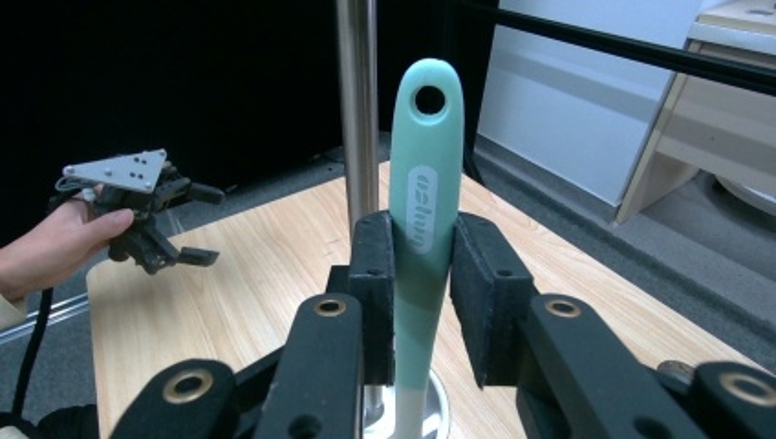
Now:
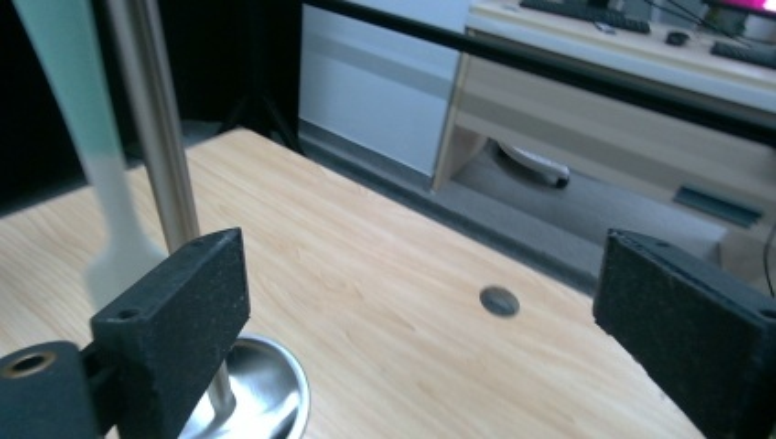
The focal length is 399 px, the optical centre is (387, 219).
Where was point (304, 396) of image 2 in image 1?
[445, 420]
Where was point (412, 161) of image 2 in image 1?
[595, 188]
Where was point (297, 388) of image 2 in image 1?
[439, 412]
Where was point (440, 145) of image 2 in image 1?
[632, 173]
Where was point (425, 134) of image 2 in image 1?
[615, 159]
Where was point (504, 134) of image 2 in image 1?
[727, 168]
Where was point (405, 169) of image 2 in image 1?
[585, 195]
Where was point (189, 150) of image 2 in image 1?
[375, 167]
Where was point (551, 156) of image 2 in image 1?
out of view
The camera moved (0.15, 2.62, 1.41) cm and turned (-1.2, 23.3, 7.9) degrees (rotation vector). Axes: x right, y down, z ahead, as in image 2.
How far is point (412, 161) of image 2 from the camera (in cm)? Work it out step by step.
Same point in image 1: (595, 188)
Lens distortion: small
Without the rotation = (595, 188) rotated by (1.2, -23.3, -7.9) degrees = (411, 169)
Shift in y = 169 - 161 = 8 px, too small to triangulate
Depth ~ 171.3 cm
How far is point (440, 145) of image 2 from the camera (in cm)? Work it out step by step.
Same point in image 1: (632, 173)
Lens distortion: small
Without the rotation = (632, 173) rotated by (1.2, -23.3, -7.9) degrees = (438, 153)
Shift in y = 153 - 145 = 8 px, too small to triangulate
Depth ~ 161.3 cm
